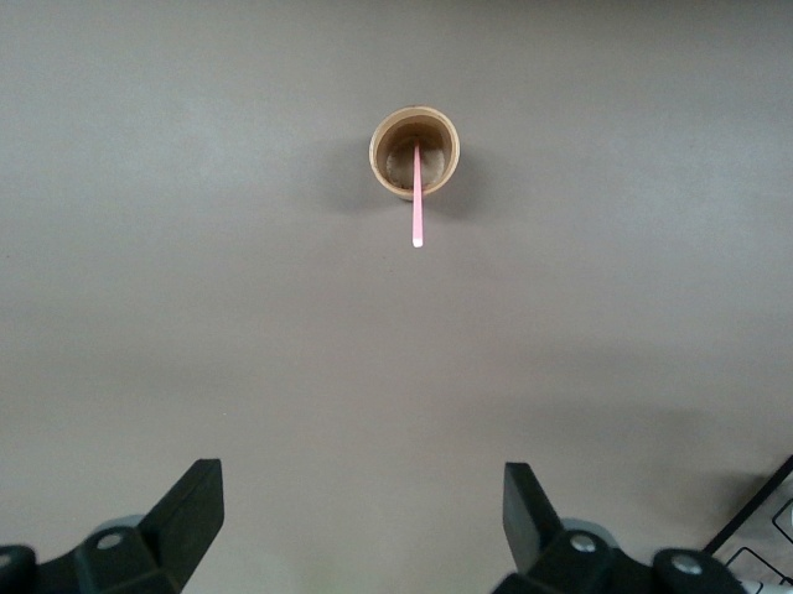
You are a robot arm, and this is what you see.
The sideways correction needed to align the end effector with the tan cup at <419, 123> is 3.3 cm to the right.
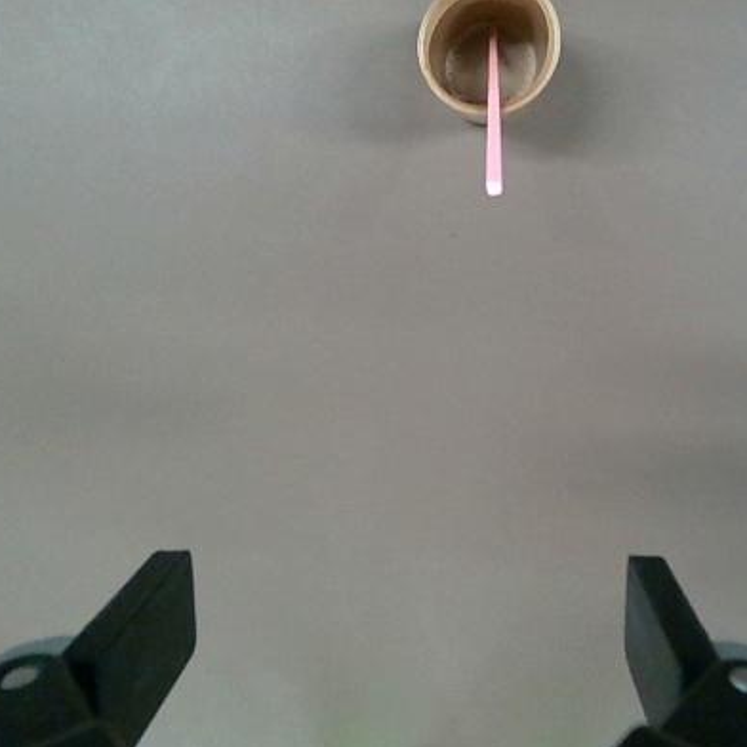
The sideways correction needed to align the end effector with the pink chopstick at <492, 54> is 3.1 cm to the right.
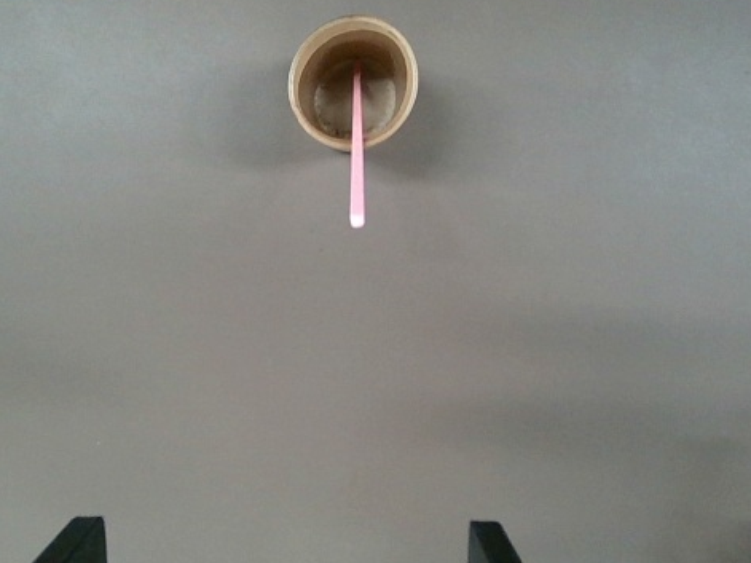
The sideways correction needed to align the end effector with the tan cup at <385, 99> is 5.5 cm to the right.
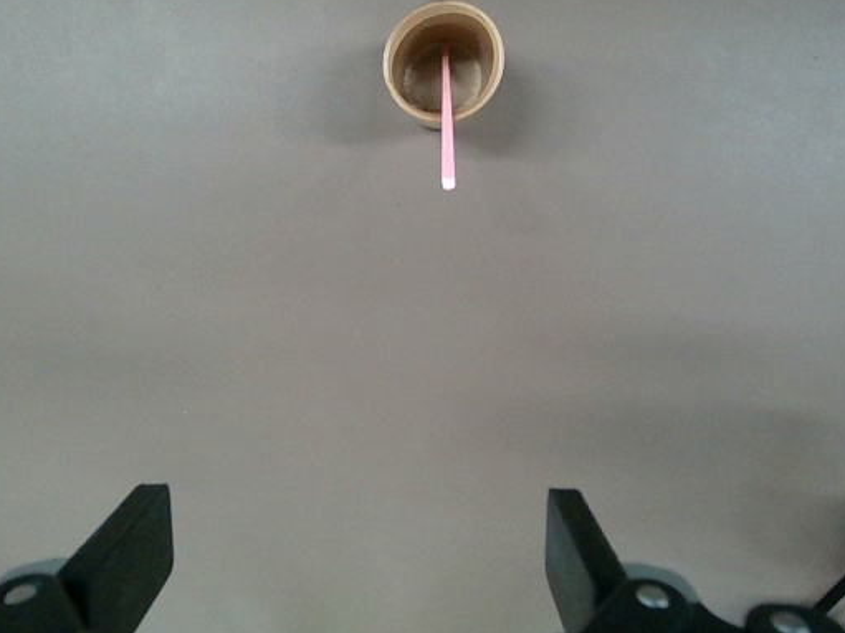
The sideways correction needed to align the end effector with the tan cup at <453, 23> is 4.8 cm to the right.
